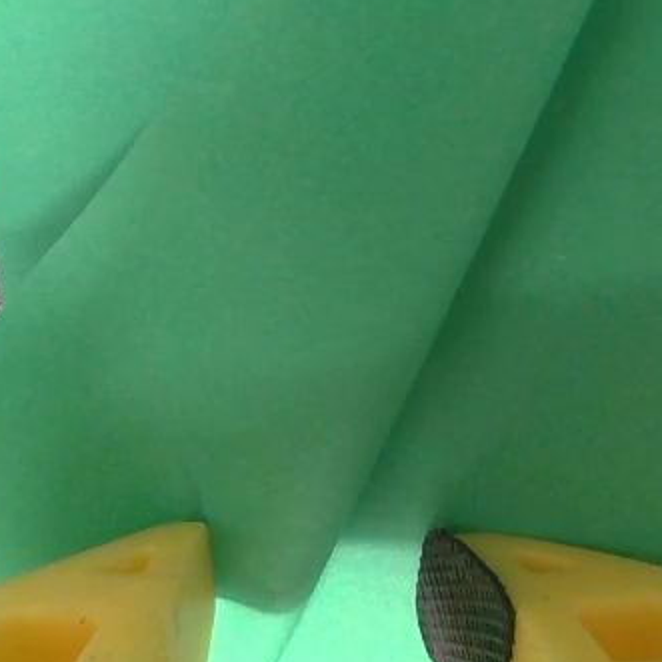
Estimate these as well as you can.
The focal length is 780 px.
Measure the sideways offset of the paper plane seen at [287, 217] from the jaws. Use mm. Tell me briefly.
6 mm to the left, more or less.

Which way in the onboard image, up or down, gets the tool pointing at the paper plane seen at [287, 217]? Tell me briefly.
Direction: up.

